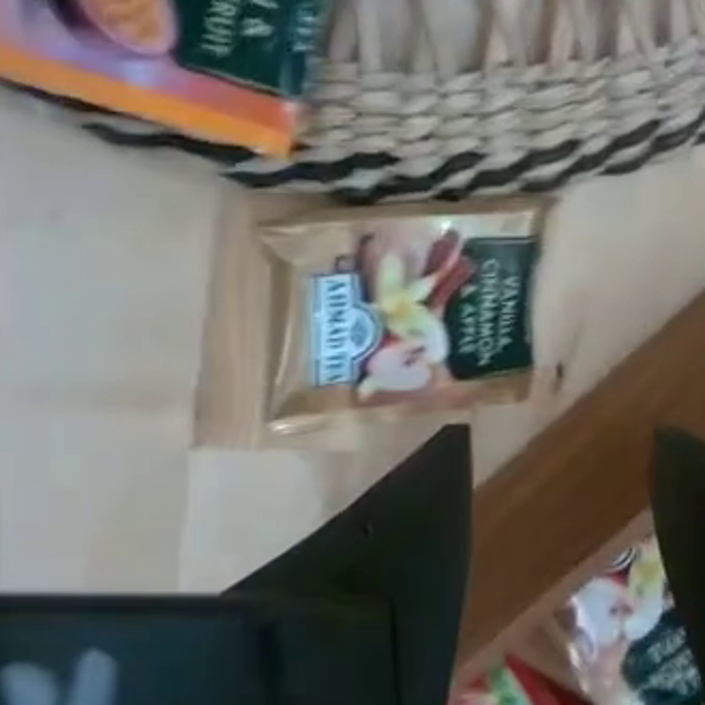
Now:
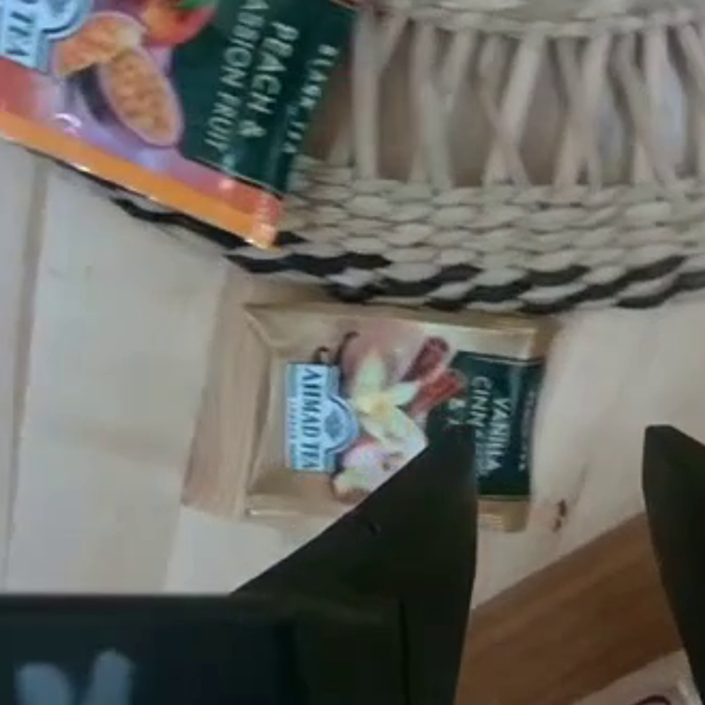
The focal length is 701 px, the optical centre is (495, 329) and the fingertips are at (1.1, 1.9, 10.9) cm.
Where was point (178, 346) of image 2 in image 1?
[175, 282]
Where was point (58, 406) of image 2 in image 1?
[36, 368]
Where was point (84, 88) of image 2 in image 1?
out of view
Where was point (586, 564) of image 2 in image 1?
[586, 416]
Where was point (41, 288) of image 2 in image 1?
out of view
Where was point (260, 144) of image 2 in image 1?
[266, 44]
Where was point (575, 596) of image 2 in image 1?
[581, 452]
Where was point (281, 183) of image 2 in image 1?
[296, 85]
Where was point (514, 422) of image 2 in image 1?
[520, 297]
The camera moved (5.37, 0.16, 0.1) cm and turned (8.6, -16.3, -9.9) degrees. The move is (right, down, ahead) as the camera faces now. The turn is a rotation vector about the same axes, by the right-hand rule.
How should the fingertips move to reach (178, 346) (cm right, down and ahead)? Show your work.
Same point in image 1: (175, 282)
Lens distortion: small
Without the rotation = (175, 282) rotated by (-8.6, 16.3, 9.9) degrees = (396, 354)
Parallax in x = 396 − 178 = 218 px
Pixels from centre = 396 − 495 = -99 px
Depth = (focal length × move right − pixels from centre × move ahead) / parallax = (701 × 5.37 − (-99) × 0.1) / 218 = (3764.37 − (-9.9)) / 218 = 3774.27 / 218 = 17.3 cm
Right of the camera = (x − centre x) × depth / focal length = (178 − 495) × 17.3 / 701 = -7.8 cm
Down from the camera = (y − centre y) × depth / focal length = (346 − 329) × 17.3 / 701 = 0.4 cm
From the fingertips = (right, down, depth) − fingertips = (-7.8, 0.4, 17.3) − (1.1, 1.9, 10.9) = (-8.9, -1.5, 6.4) cm
If I closed now, would that point be between the fingertips? no
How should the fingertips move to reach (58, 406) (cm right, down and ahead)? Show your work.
Same point in image 1: (36, 368)
Lens distortion: small
Without the rotation = (36, 368) rotated by (-8.6, 16.3, 9.9) degrees = (270, 409)
Parallax in x = 270 − 58 = 212 px
Pixels from centre = 270 − 495 = -225 px
Depth = (focal length × move right − pixels from centre × move ahead) / parallax = (701 × 5.37 − (-225) × 0.1) / 212 = (3764.37 − (-22.5)) / 212 = 3786.87 / 212 = 17.9 cm
Right of the camera = (x − centre x) × depth / focal length = (58 − 495) × 17.9 / 701 = -11.2 cm
Down from the camera = (y − centre y) × depth / focal length = (406 − 329) × 17.9 / 701 = 2.0 cm
From the fingertips = (right, down, depth) − fingertips = (-11.2, 2.0, 17.9) − (1.1, 1.9, 10.9) = (-12.3, 0.1, 7.0) cm
If I closed now, would that point be between the fingertips? no
